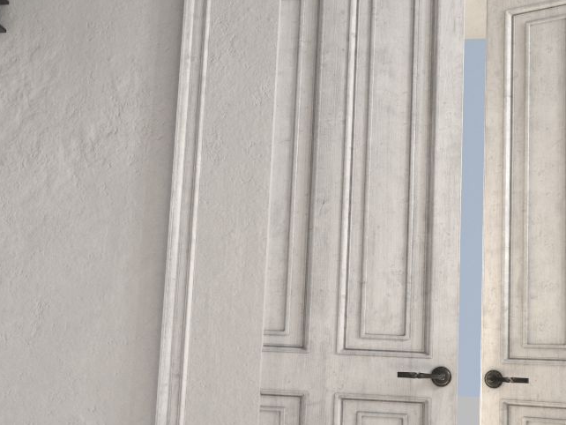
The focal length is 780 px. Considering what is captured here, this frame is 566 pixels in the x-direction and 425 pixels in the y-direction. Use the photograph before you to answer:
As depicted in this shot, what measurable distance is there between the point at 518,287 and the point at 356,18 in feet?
4.47

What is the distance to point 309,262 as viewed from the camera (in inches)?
127

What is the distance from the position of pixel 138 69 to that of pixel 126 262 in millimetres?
860

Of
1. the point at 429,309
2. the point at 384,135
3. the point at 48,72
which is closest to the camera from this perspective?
the point at 429,309

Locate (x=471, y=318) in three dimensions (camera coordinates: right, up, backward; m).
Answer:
(10.43, -5.88, -42.83)

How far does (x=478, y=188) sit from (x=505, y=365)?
4021 cm

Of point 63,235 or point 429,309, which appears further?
point 63,235

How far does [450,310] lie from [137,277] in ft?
4.30

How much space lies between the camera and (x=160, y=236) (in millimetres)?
3331

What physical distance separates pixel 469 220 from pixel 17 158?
40.8 metres

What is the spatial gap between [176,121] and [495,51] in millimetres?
1507

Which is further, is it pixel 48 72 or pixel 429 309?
pixel 48 72

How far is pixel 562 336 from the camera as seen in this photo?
3.25m

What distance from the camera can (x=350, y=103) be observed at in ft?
10.9

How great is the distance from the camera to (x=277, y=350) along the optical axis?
316cm

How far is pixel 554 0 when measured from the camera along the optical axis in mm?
3544

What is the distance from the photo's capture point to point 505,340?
3.37 meters

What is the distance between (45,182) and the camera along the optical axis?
348cm

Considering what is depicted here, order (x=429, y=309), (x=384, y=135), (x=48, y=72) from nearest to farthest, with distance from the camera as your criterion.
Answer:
(x=429, y=309) < (x=384, y=135) < (x=48, y=72)

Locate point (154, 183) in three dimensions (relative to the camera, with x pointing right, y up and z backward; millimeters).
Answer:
(-550, 121, -3385)

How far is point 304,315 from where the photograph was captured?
10.5 ft

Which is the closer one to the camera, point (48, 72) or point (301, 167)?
point (301, 167)

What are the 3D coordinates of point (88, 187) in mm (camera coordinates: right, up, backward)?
(-846, 107, -3437)
